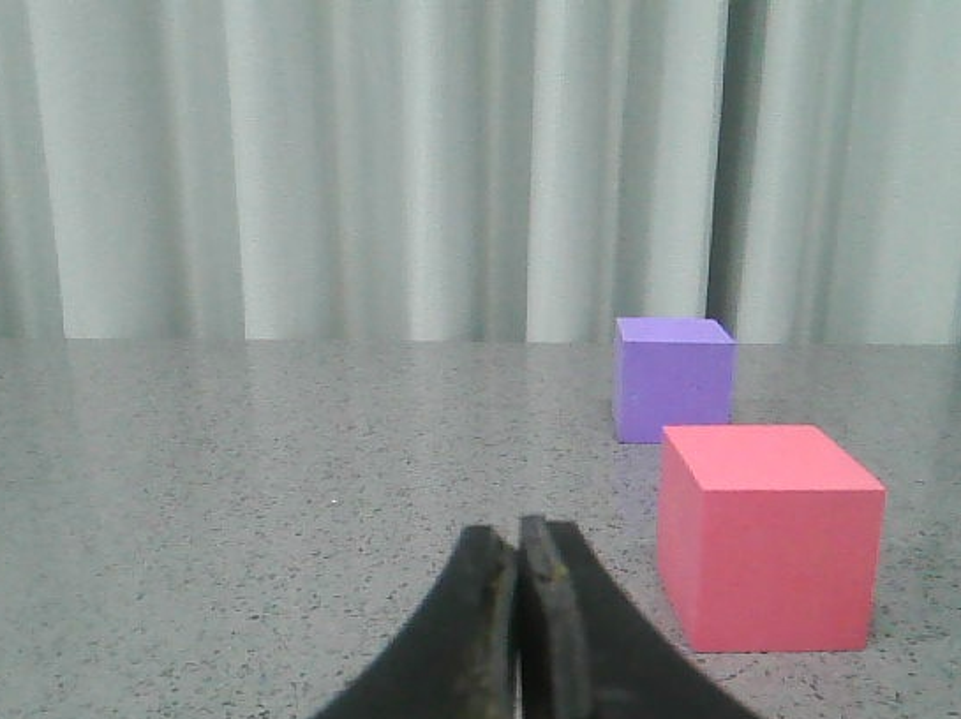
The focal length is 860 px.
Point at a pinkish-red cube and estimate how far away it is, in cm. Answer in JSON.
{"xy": [769, 515], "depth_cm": 28.1}
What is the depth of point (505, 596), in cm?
10.2
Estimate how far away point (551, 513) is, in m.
0.40
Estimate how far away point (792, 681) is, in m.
0.28
